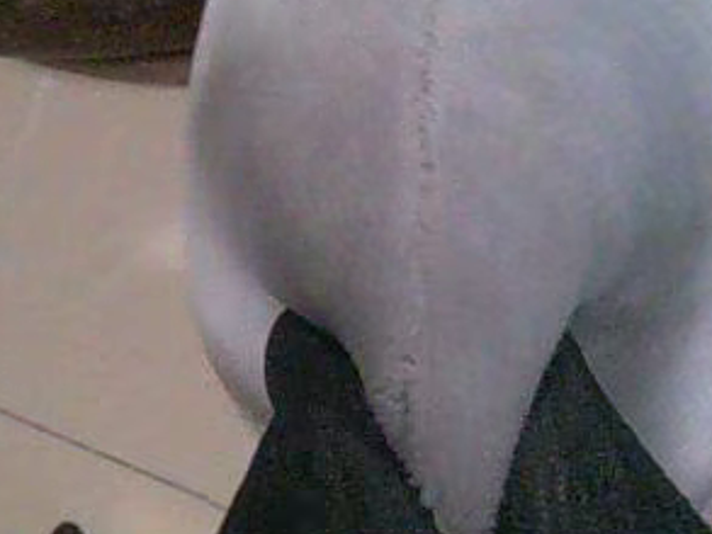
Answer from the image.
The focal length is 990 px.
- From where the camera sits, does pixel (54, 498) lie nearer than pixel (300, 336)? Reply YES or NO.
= NO
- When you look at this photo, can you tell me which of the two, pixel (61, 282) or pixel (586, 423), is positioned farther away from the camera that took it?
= pixel (61, 282)
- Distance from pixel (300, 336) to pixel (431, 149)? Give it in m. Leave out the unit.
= 0.018
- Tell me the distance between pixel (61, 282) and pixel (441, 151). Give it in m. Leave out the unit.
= 0.705
